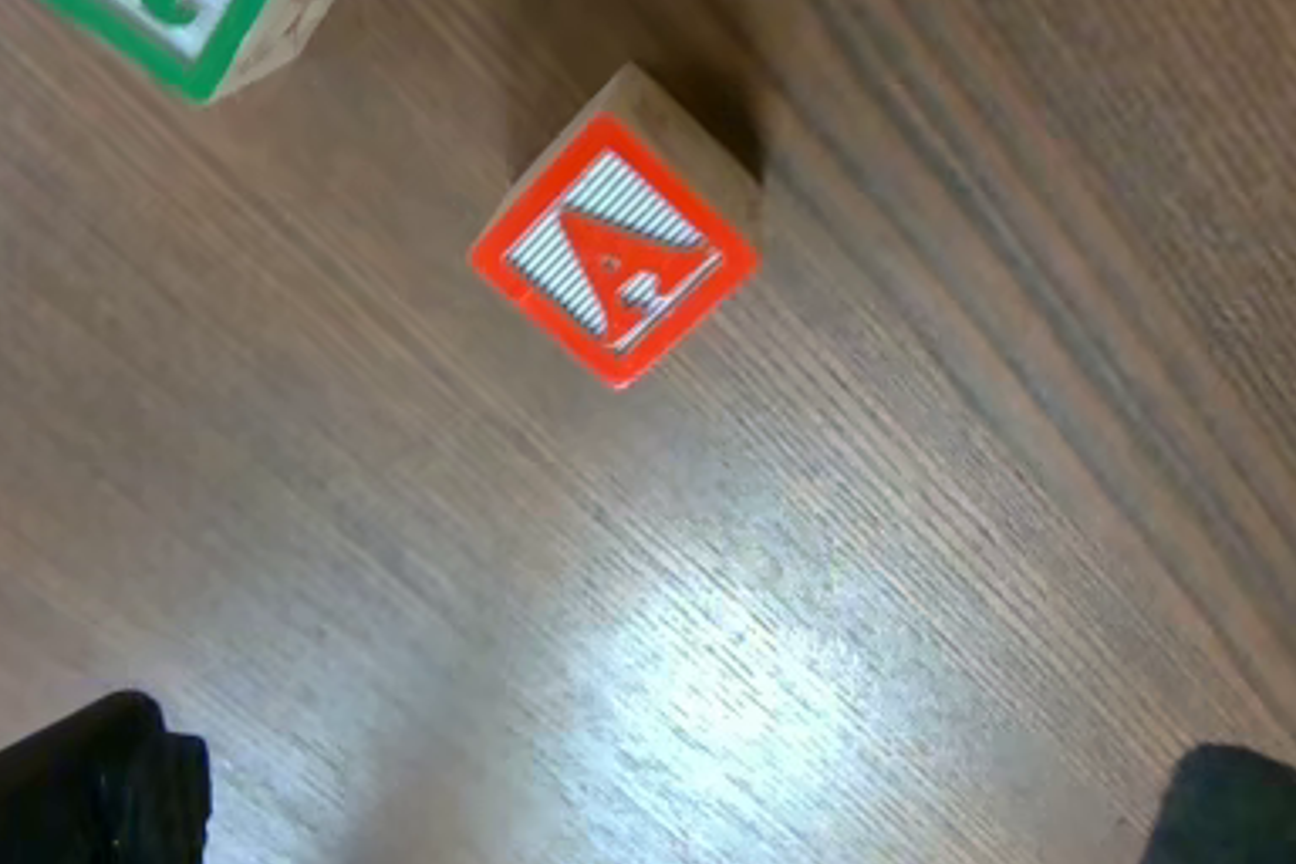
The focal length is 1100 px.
Measured across, the cube at [612, 248] comes to 1.5 inches.
The camera's distance to the cube at [612, 248] comes out to 5.9 inches.
